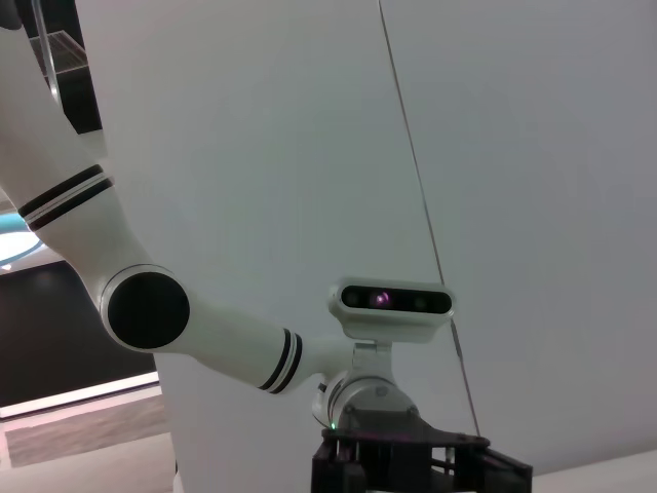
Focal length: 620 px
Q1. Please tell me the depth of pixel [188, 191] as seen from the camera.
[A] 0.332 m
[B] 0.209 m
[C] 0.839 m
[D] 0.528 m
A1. C

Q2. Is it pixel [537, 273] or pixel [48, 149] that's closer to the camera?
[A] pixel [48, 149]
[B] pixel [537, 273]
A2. A

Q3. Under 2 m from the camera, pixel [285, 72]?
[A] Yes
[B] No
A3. A

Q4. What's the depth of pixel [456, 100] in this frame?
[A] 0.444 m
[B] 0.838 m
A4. B

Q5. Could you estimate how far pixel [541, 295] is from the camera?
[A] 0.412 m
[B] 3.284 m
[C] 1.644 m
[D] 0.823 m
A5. D

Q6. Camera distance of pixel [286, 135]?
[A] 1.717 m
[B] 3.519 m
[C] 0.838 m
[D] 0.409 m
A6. C

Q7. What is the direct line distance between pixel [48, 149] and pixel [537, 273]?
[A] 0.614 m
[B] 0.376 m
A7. A

